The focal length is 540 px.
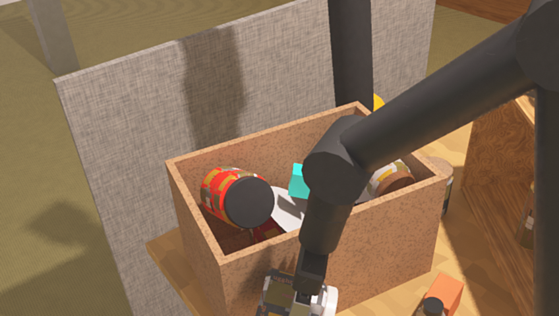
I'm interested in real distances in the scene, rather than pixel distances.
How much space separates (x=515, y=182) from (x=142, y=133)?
857 millimetres

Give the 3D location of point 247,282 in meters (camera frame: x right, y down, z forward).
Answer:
(-0.045, 0.175, 0.763)

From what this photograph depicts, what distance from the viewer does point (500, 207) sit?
1086mm

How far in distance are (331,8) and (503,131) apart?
41.4 centimetres

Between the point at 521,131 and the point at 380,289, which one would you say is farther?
the point at 521,131

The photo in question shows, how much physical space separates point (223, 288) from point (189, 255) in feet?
0.826

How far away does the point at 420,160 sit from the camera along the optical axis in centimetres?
87.6

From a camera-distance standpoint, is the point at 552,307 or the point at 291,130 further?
the point at 291,130

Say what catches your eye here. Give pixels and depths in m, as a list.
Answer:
- jar (237,197): 0.804 m
- block (447,292): 0.865 m

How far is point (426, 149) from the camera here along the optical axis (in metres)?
1.263

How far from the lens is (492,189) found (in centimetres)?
113.1

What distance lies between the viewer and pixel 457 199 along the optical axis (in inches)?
44.18

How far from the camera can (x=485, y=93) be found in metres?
0.418

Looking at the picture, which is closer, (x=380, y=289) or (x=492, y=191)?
(x=380, y=289)

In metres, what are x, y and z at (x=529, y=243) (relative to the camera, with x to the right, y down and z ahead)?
(0.453, 0.156, 0.981)

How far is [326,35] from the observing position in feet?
5.019

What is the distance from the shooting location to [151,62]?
4.067ft

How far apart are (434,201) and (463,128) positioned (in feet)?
1.725
